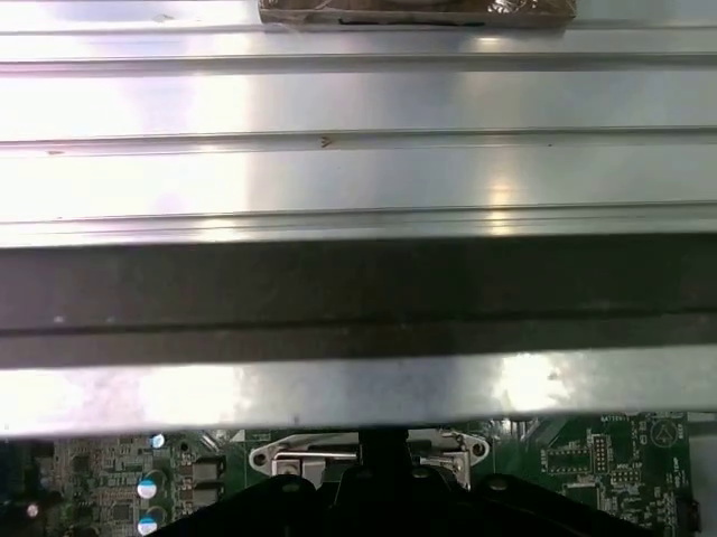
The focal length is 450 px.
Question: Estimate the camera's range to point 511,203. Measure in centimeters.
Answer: 23.2cm

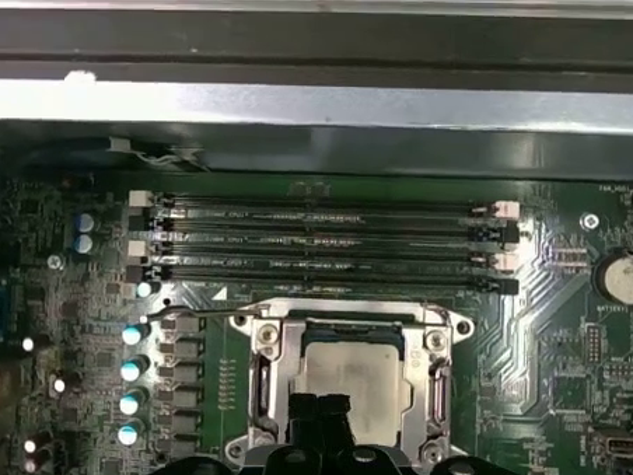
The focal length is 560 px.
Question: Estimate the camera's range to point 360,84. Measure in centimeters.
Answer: 8.9cm

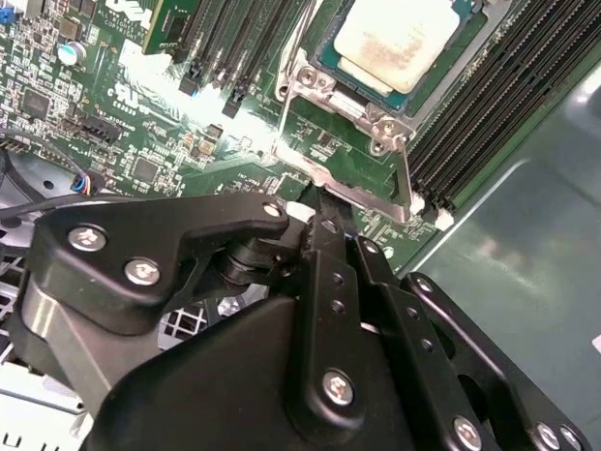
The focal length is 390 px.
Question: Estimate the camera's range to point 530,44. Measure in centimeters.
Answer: 17.0cm

